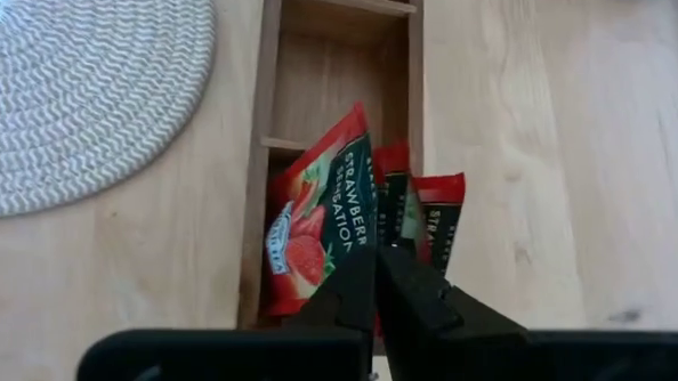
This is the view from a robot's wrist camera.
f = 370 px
What is the Euclidean distance between the red sachet at (x=313, y=216) and the spot at (x=208, y=265), in mm? Use a full sentence. Going straight from the red sachet at (x=313, y=216) to the spot at (x=208, y=265) covers 80 mm.
How much extra depth does the spot at (x=443, y=49) have over the red sachet at (x=313, y=216), in mm? Use a full sentence. The spot at (x=443, y=49) is more remote from the camera than the red sachet at (x=313, y=216) by 100 mm.
Distance of the spot at (x=208, y=265) from the lens, in mm? Use a full sentence. The distance from the camera to the spot at (x=208, y=265) comes out to 185 mm.
whats closer to the camera the spot at (x=420, y=48) or the spot at (x=660, y=297)
Use a full sentence. Of the spot at (x=420, y=48) and the spot at (x=660, y=297), the camera is closer to the spot at (x=420, y=48).
What's the as-the-crow-flies distance from the spot at (x=90, y=200) to the spot at (x=443, y=49), in mm? Use a full sentence. The actual distance between the spot at (x=90, y=200) and the spot at (x=443, y=49) is close to 218 mm.
